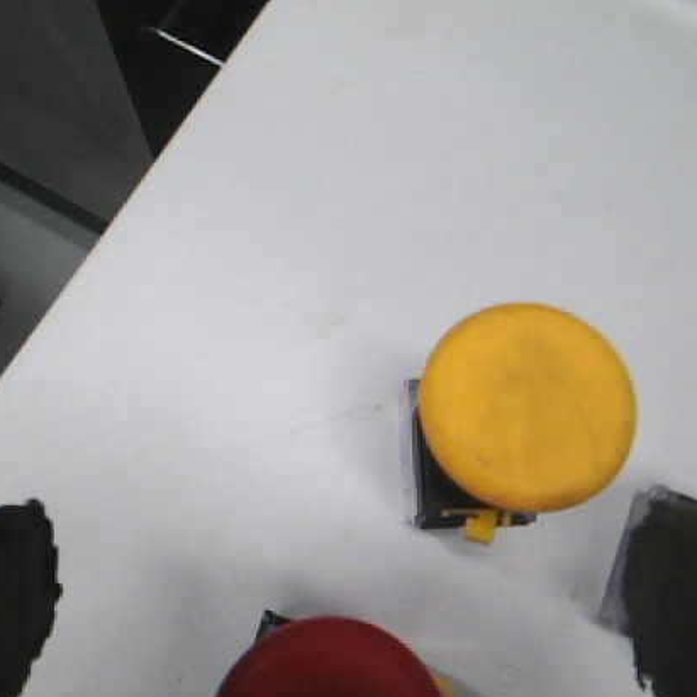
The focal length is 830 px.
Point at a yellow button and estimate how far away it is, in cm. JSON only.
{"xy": [526, 394], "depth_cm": 14.5}
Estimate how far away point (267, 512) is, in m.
0.211
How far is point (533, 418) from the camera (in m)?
0.144
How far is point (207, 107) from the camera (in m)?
0.242
